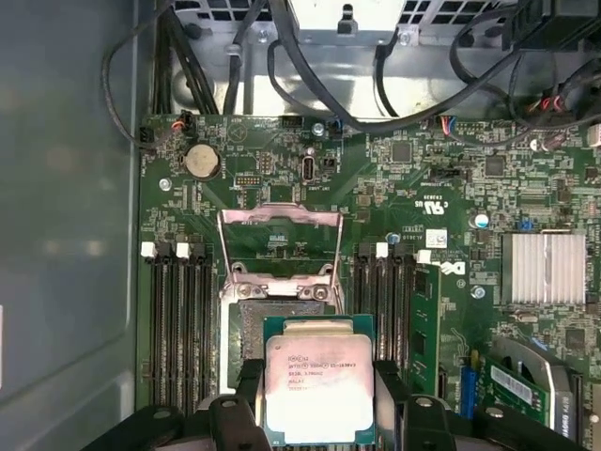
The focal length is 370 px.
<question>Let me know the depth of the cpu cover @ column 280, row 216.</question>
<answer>229 millimetres</answer>
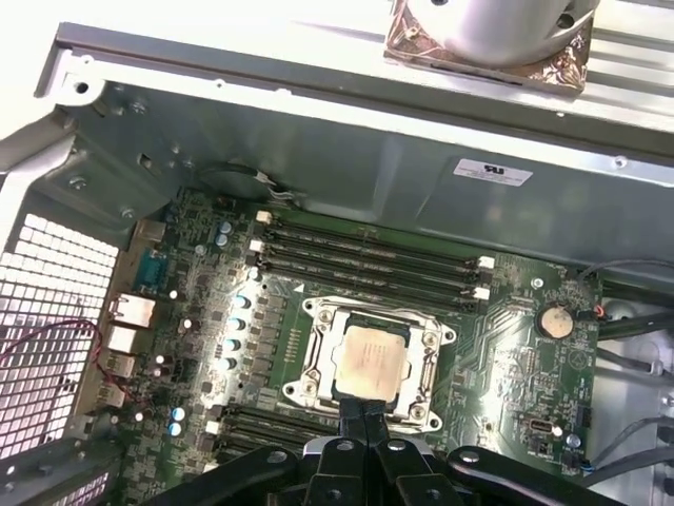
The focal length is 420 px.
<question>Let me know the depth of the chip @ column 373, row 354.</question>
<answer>265 millimetres</answer>
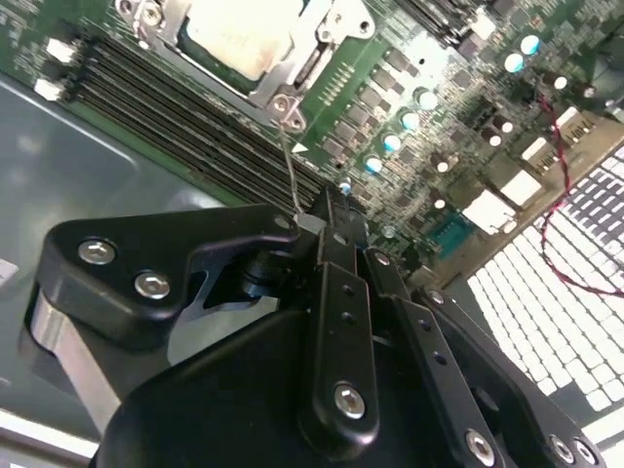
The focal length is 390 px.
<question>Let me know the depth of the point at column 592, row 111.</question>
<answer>184 millimetres</answer>
